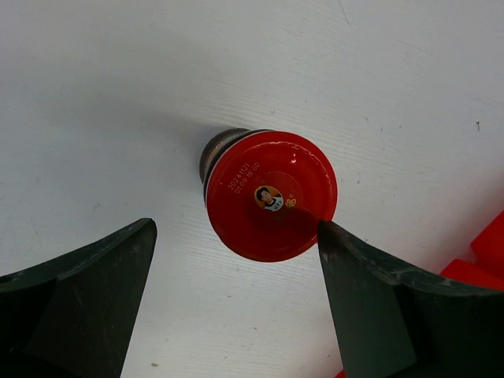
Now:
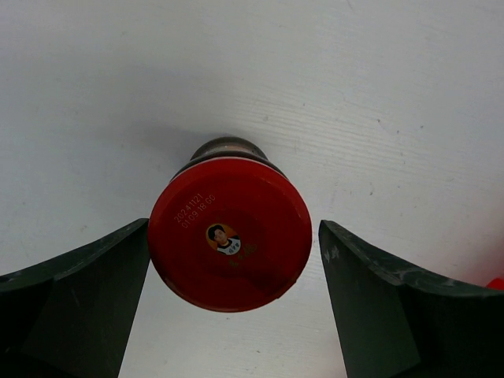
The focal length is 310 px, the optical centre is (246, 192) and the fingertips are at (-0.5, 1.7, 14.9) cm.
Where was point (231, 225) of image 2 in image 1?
[274, 186]
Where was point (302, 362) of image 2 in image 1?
[295, 338]
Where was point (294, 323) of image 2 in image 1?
[290, 300]
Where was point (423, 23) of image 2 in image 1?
[404, 41]
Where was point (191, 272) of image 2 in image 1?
[242, 226]
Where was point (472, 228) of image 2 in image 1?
[438, 215]
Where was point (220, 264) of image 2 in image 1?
[266, 218]
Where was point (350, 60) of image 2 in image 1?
[344, 66]
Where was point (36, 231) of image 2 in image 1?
[47, 209]
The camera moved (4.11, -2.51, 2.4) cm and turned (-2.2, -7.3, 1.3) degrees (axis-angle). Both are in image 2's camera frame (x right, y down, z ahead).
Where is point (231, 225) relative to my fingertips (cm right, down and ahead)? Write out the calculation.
Match in image 1: (274, 186)
Lens distortion: small
Corrected for the turn = (274, 186) rotated by (2.2, 7.3, -1.3) degrees = (314, 173)
Shift in x = 314 - 231 = 83 px
Pixels from centre = 314 - 246 = 68 px
Depth = (focal length * move right - pixels from centre * move ahead) / shift = (310 * 4.11 - 68 * 2.4) / 83 = (1274.1 - 163.2) / 83 = 1110.9 / 83 = 13.4 cm
Right of the camera = (x - centre x) * depth / focal length = (231 - 246) * 13.4 / 310 = -0.6 cm
Down from the camera = (y - centre y) * depth / focal length = (225 - 192) * 13.4 / 310 = 1.4 cm
Offset = (right, down, depth) - fingertips = (-0.6, 1.4, 13.4) - (-0.5, 1.7, 14.9) = (-0.1, -0.3, -1.5) cm
Between the fingers? maybe
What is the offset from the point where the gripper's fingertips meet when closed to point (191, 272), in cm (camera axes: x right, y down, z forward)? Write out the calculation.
Match in image 1: (242, 226)
Lens distortion: small
Corrected for the turn = (242, 226) rotated by (2.2, 7.3, -1.3) degrees = (282, 214)
Shift in x = 282 - 191 = 91 px
Pixels from centre = 282 - 246 = 36 px
Depth = (focal length * move right - pixels from centre * move ahead) / shift = (310 * 4.11 - 36 * 2.4) / 91 = (1274.1 - 86.4) / 91 = 1187.7 / 91 = 13.1 cm
Right of the camera = (x - centre x) * depth / focal length = (191 - 246) * 13.1 / 310 = -2.3 cm
Down from the camera = (y - centre y) * depth / focal length = (272 - 192) * 13.1 / 310 = 3.4 cm
Offset = (right, down, depth) - fingertips = (-2.3, 3.4, 13.1) - (-0.5, 1.7, 14.9) = (-1.8, 1.7, -1.8) cm
Between the fingers? maybe
